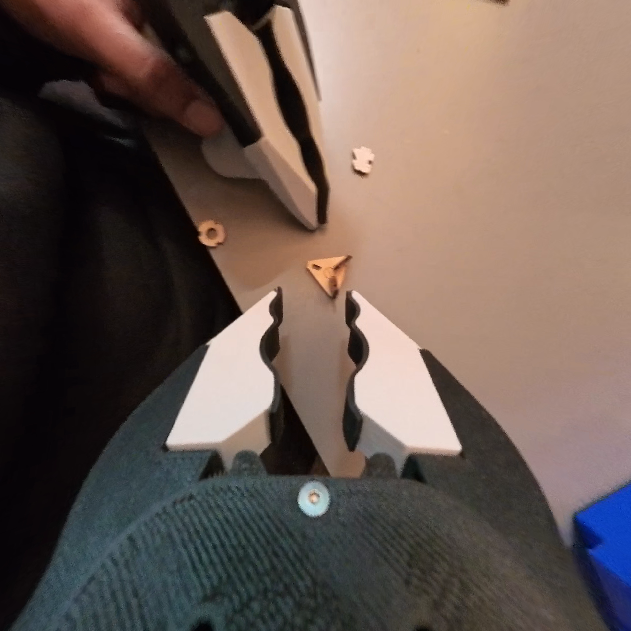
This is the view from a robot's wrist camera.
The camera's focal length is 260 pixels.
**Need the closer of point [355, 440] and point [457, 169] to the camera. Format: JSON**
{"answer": "point [355, 440]"}

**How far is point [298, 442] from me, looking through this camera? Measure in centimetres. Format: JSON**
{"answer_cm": 19.8}

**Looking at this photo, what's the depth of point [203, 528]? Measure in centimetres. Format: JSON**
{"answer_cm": 4.6}

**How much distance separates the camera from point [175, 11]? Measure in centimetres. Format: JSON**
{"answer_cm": 8.8}

